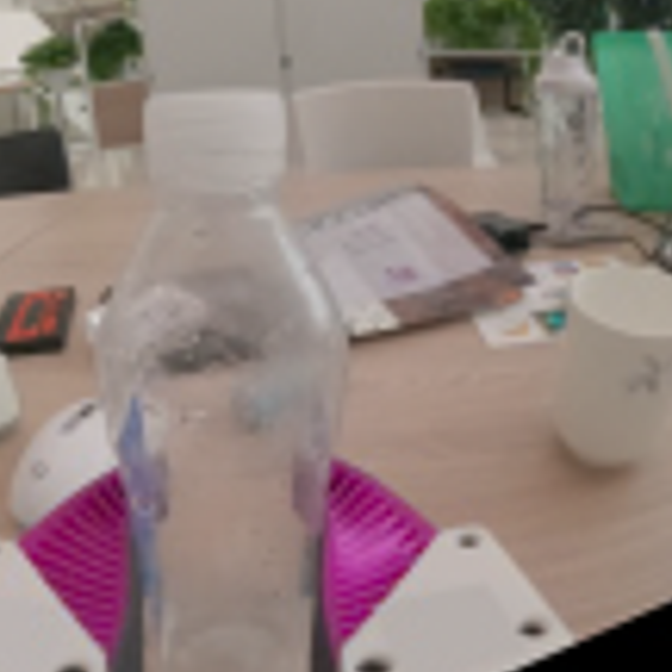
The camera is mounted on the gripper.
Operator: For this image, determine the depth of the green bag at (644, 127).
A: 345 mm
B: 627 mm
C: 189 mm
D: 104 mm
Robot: B
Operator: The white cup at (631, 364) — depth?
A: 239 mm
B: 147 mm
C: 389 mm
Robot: A
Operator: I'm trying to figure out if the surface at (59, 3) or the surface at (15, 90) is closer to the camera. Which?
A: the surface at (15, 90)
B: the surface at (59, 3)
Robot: A
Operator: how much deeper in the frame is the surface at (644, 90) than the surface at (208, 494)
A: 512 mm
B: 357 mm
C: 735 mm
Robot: A
